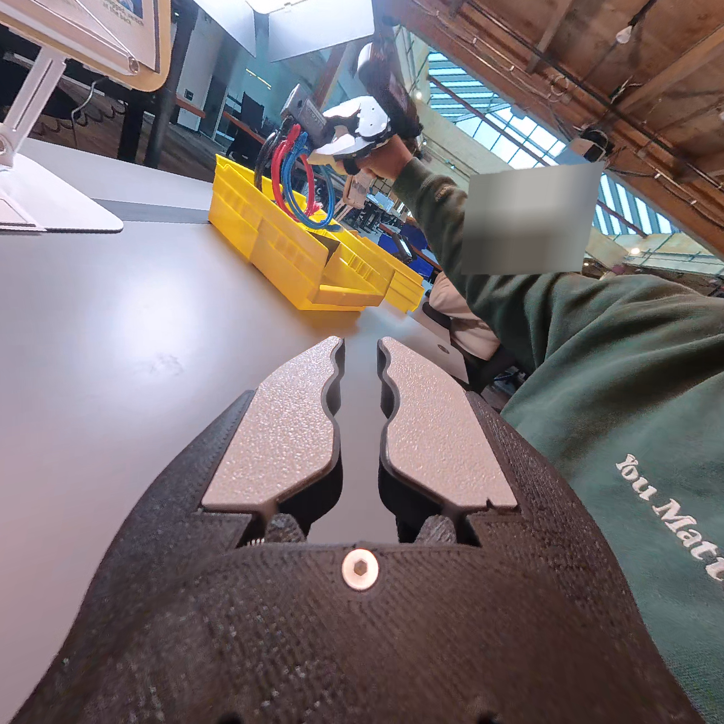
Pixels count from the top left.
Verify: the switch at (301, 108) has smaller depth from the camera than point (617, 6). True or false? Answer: true
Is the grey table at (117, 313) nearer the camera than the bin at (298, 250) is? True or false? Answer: true
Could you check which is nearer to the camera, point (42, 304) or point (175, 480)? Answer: point (175, 480)
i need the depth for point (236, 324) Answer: 34 cm
